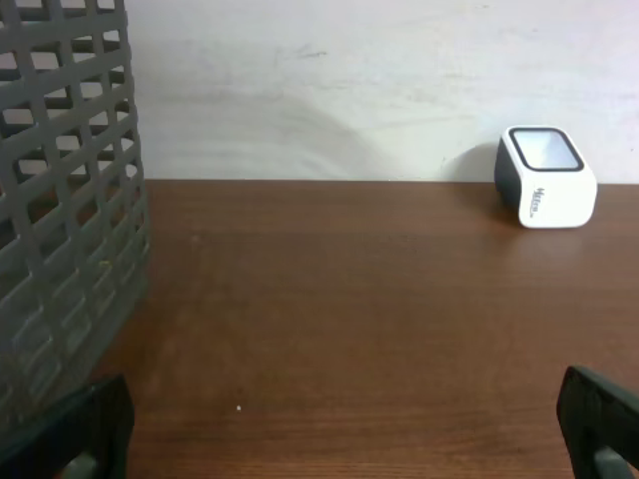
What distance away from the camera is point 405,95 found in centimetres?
56.3

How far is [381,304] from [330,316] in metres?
0.047

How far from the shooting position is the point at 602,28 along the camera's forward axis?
507 millimetres

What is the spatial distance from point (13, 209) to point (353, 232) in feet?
1.086

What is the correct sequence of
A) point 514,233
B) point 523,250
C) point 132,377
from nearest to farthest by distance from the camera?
point 132,377 → point 523,250 → point 514,233

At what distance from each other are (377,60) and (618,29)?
0.300 m

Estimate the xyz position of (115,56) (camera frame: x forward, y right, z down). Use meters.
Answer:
(0.300, -0.137, -0.123)

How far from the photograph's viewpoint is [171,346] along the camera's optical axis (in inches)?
13.60

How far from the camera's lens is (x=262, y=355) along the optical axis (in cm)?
33.4

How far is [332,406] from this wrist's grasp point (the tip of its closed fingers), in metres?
0.211

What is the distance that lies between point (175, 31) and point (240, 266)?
1.037 ft

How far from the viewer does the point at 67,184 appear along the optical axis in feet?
0.854

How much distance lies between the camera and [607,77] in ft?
1.755

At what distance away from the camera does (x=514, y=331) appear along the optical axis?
13.64 inches

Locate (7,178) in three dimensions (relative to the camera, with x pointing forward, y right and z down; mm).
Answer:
(217, -150, -29)

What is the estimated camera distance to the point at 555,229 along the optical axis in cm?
49.1

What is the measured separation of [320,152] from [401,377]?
1.235ft

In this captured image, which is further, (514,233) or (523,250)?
(514,233)

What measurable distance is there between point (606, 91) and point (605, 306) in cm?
33.4

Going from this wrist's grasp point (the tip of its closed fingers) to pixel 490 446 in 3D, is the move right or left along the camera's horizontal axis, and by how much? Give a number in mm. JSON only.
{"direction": "right", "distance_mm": 101}

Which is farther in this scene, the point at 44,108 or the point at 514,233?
the point at 514,233

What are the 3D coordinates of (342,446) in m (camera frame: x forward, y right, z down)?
(0.266, 0.015, 0.128)

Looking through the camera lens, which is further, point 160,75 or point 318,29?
point 160,75

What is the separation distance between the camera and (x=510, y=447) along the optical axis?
0.848 feet

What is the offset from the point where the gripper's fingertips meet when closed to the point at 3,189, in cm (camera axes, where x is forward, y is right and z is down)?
(11.9, -15.5, -5.8)

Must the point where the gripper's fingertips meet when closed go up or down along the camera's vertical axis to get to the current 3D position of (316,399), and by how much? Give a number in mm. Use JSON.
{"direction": "down", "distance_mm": 76}

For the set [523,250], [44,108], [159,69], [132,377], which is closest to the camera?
[44,108]
